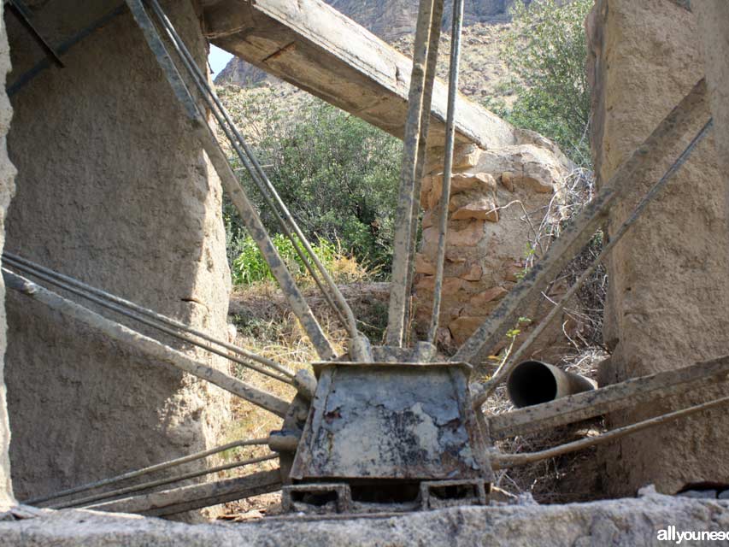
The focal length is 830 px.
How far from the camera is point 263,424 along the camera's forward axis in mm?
4932

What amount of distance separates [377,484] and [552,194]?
5.09 meters

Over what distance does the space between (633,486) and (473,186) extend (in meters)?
3.91

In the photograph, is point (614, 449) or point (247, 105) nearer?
point (614, 449)

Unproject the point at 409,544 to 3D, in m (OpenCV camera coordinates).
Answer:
(0.08, 0.48, 1.46)

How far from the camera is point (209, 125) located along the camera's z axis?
4.19m

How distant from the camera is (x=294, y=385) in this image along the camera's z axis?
9.76 ft

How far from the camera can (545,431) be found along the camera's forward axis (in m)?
4.27

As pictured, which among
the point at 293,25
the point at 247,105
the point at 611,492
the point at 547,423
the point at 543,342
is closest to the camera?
the point at 547,423

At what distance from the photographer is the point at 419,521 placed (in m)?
1.52

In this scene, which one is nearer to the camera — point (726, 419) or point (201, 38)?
point (726, 419)

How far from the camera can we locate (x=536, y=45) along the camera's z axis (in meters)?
12.9

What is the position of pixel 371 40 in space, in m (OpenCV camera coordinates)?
(0.04, -1.44, 5.14)

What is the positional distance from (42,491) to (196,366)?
89 centimetres

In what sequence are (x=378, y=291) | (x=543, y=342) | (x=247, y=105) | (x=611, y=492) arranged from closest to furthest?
1. (x=611, y=492)
2. (x=543, y=342)
3. (x=378, y=291)
4. (x=247, y=105)

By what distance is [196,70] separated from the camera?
3779 mm

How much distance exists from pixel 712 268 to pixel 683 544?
223 cm

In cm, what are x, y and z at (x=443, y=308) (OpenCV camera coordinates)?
(69, 31, 721)

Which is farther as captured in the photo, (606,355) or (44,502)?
(606,355)

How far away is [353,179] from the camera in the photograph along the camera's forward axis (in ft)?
35.9

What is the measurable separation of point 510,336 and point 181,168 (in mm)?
3358

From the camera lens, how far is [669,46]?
12.6ft

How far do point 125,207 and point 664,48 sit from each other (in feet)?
8.48
